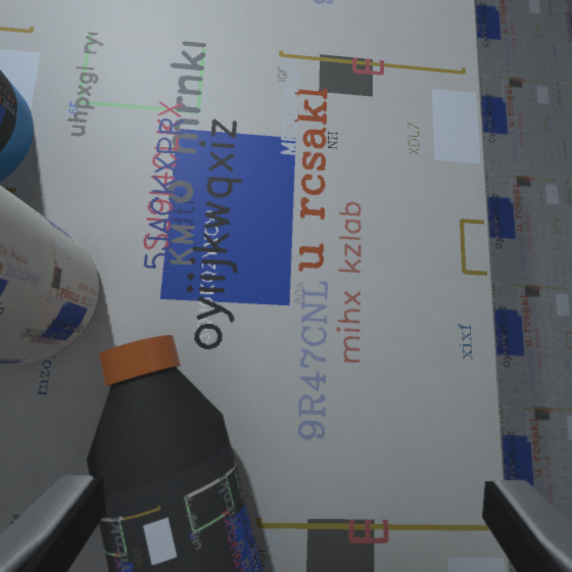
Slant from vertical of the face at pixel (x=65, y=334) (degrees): 0
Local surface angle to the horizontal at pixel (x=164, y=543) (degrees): 1
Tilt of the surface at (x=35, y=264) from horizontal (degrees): 90
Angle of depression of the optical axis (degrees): 78
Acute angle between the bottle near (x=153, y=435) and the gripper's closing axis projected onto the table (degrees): 73
